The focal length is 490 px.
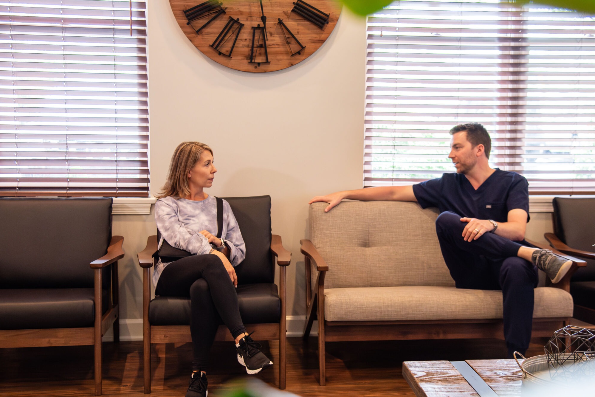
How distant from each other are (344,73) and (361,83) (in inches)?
5.0

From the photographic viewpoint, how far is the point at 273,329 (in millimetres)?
2367

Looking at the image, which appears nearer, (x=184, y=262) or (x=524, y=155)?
(x=184, y=262)

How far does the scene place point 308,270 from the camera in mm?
2803

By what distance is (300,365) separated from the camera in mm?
2653

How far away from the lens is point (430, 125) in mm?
3256

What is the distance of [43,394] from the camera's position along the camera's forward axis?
7.68 feet

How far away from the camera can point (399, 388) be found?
2.36 m

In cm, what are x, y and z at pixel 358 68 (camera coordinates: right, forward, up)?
(39, 313, 83)

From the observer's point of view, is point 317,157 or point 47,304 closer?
point 47,304

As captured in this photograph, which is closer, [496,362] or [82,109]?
[496,362]

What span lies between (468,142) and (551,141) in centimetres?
92

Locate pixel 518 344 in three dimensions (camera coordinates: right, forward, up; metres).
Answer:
(1.01, 2.18, -0.67)

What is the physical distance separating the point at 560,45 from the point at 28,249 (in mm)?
3526

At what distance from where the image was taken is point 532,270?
230 cm

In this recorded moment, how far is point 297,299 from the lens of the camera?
10.4ft

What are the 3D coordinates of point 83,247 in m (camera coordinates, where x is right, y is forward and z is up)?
(-1.19, 2.76, -0.27)

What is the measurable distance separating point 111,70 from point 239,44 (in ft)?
2.61

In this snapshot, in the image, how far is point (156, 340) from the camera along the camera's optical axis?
2.33 m

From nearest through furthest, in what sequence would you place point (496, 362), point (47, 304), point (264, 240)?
point (496, 362) → point (47, 304) → point (264, 240)

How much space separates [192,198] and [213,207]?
125mm

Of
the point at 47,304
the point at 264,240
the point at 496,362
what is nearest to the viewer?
the point at 496,362

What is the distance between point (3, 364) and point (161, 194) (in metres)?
1.24
